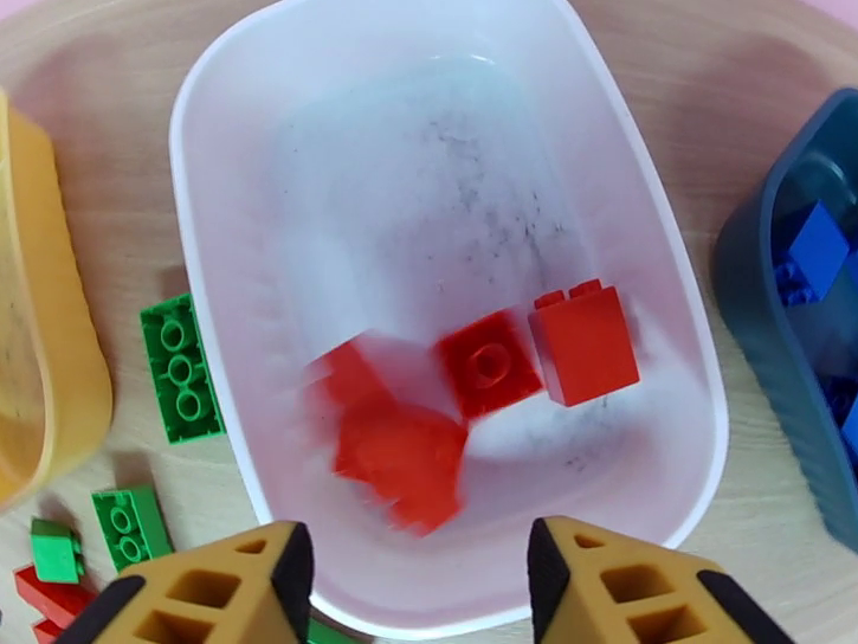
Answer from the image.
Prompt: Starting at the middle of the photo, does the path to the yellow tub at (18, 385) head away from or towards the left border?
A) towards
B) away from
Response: A

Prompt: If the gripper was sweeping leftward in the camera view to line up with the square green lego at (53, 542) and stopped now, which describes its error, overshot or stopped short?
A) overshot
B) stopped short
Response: B

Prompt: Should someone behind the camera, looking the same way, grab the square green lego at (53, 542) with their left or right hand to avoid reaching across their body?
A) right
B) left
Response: B

